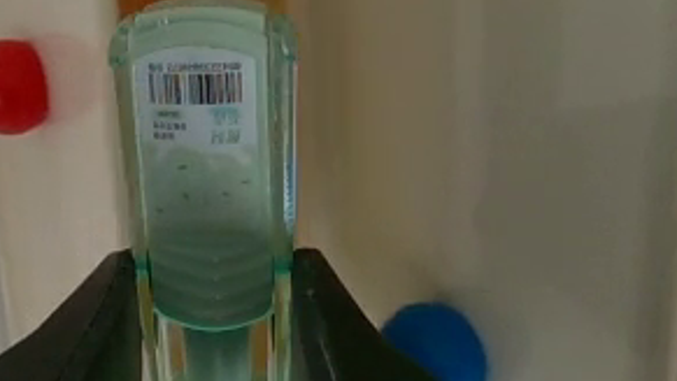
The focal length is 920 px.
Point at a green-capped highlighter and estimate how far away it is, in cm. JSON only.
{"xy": [203, 63], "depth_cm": 12.6}
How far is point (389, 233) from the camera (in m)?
0.160
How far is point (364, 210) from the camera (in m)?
0.164
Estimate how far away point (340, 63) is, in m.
0.159
